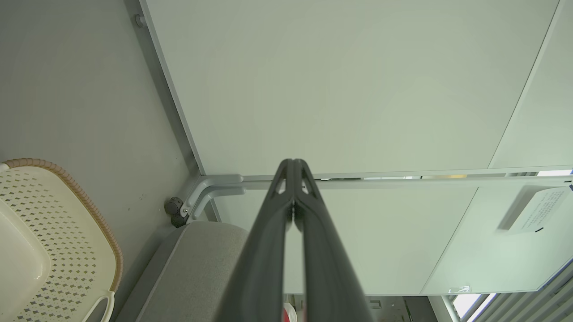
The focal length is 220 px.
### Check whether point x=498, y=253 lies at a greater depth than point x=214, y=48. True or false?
true

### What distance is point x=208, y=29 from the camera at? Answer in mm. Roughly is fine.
~617 millimetres

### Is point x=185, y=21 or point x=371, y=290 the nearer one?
point x=185, y=21

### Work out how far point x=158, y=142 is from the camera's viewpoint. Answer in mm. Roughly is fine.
~744 millimetres

